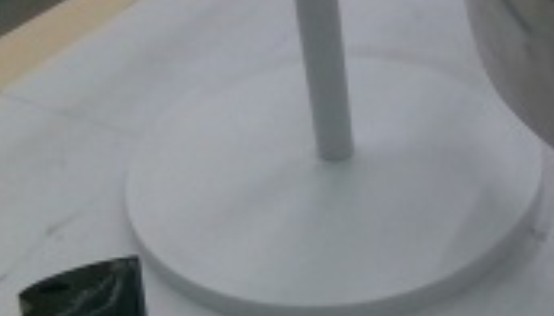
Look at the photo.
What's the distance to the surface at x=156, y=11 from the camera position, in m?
0.536

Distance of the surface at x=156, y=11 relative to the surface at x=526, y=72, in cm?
35.1

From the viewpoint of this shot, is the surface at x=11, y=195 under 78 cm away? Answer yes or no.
Yes.

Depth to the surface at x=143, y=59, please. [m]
0.486

